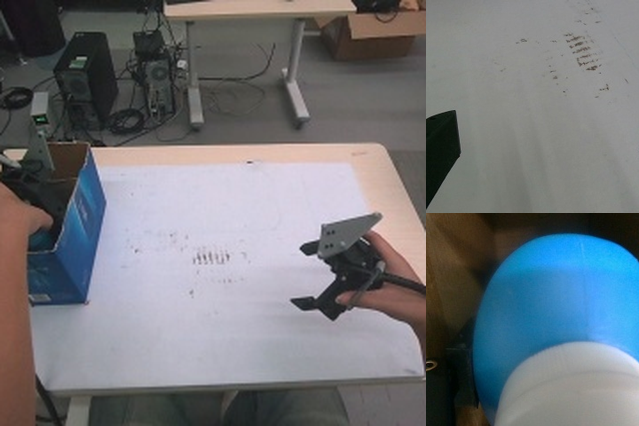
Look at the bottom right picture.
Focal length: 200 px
Quick one: depth of the blue white-capped bottle located at 568,316?
A. 0.099 m B. 0.067 m
B.
Please give distance of the spot at pixel 513,245 from the blue white-capped bottle located at 568,316.
A. 0.156 m B. 0.040 m C. 0.079 m D. 0.020 m
A.
Camera-wise, the spot at pixel 505,250 or the spot at pixel 574,333, which is closer?
A. the spot at pixel 505,250 B. the spot at pixel 574,333
B.
Check: the spot at pixel 553,338 nearer than 0.09 m to camera?
A. Yes B. No
A.
Work out how far the spot at pixel 574,333 is from the spot at pixel 505,250.
A. 0.159 m B. 0.083 m C. 0.043 m D. 0.305 m
A.
Estimate, in the real 3D scene, the distance from the spot at pixel 534,335 to the spot at pixel 428,274.
A. 0.078 m B. 0.289 m C. 0.150 m D. 0.040 m
D.
Guess how far the spot at pixel 513,245 is from the lens.
A. 0.201 m B. 0.587 m C. 0.343 m
A.
Estimate how far the spot at pixel 553,338 lies from the spot at pixel 581,314 in the physical scene. In metres, please.
0.012 m
